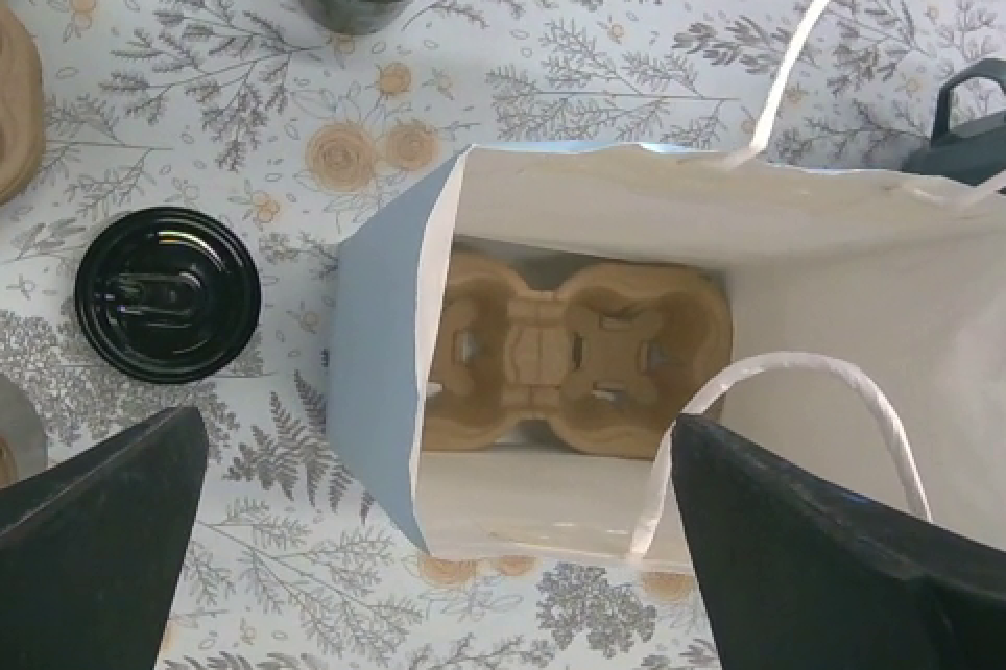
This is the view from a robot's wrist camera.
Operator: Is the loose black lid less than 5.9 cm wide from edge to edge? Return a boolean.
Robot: false
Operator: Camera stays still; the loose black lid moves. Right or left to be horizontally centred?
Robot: right
